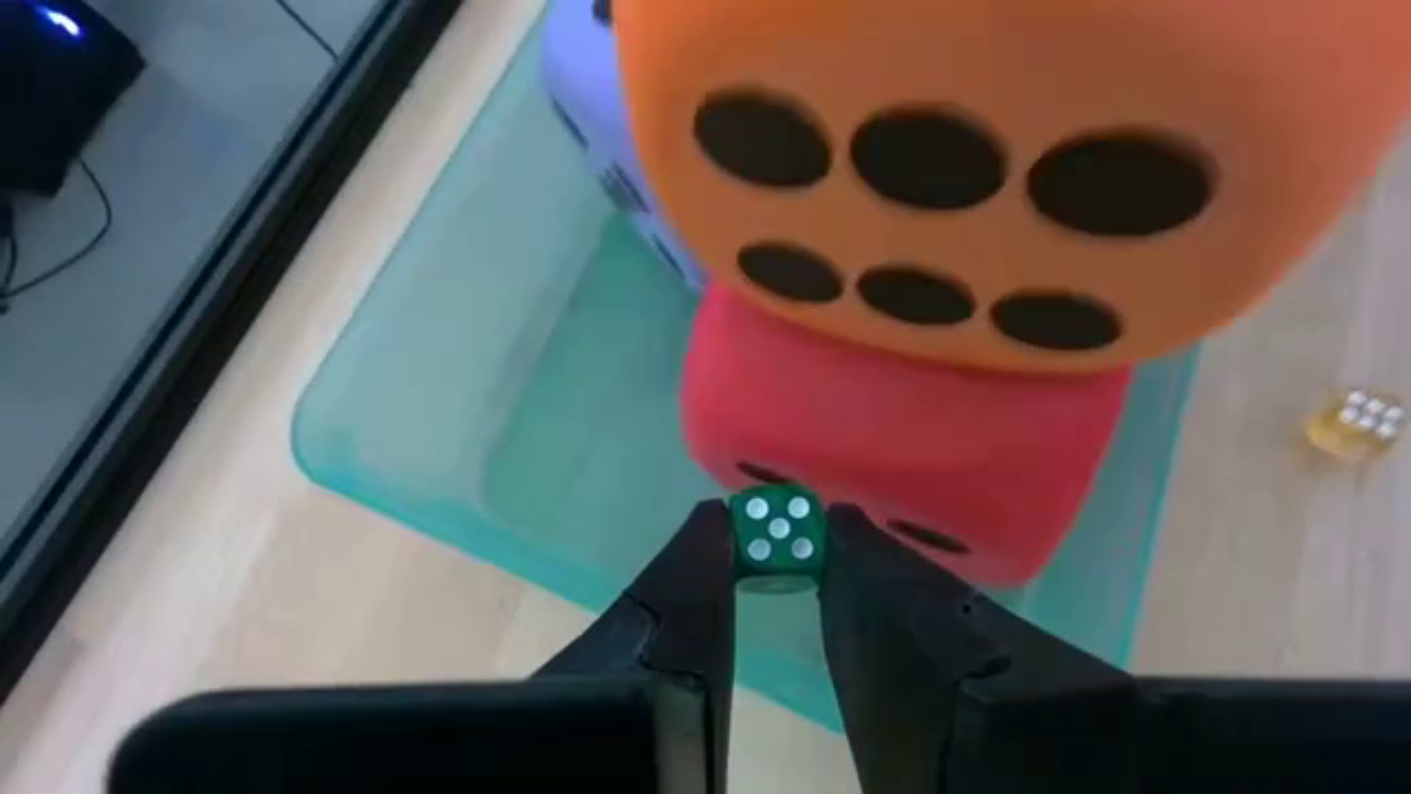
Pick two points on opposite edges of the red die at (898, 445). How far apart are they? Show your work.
Physical size ≈ 7.0 cm
Opposite edges: (683, 402), (1088, 483)
Apparent size = √((1088 - 683)² + (483 - 402)²) = 413 px
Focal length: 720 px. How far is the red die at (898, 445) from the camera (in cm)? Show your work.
Distance from the camera = focal length × physical size / apparent size = 720 × 7.0 / 413 = 12.2 cm
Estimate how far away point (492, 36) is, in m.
0.307
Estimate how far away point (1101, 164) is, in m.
0.065
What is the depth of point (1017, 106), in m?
0.062
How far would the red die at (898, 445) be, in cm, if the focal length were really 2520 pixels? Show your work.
Distance from the camera = focal length × physical size / apparent size = 2520 × 7.0 / 413 = 42.7 cm
